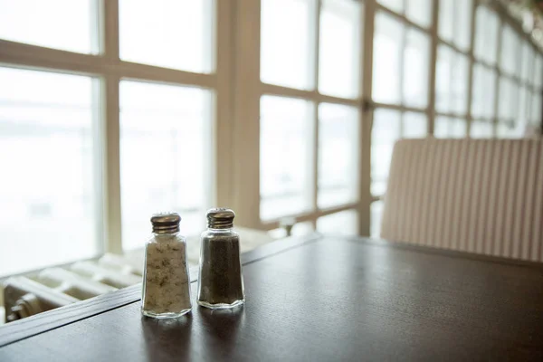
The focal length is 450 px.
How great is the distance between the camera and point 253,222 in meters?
1.45

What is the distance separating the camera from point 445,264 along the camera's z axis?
0.77 metres

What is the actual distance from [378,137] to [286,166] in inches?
29.8

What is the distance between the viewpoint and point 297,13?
5.63 ft

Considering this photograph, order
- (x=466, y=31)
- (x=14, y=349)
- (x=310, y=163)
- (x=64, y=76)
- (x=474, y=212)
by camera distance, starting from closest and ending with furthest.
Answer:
(x=14, y=349) < (x=64, y=76) < (x=474, y=212) < (x=310, y=163) < (x=466, y=31)

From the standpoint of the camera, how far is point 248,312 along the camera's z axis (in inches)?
21.0

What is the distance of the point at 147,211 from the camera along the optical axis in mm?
1225

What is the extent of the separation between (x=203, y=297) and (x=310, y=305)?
0.43ft

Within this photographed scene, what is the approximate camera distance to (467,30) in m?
3.38

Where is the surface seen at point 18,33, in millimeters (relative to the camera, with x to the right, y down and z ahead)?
(-491, -287, 883)

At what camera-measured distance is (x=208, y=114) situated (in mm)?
1305

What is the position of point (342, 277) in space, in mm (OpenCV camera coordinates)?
(107, 145, 684)

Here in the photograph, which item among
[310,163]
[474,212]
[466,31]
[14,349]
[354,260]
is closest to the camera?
[14,349]

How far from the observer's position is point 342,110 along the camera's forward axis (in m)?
1.98

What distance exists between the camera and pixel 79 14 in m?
1.00

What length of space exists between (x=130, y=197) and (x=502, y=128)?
4.38 m

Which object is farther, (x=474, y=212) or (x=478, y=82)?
(x=478, y=82)

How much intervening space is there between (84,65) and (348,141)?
134 cm

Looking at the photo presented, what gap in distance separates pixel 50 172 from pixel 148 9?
484 millimetres

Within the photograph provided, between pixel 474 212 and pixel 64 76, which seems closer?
pixel 64 76

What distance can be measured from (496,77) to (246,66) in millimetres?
3539

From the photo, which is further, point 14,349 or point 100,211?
point 100,211

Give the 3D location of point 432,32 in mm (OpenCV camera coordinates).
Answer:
(961, -890, 2721)
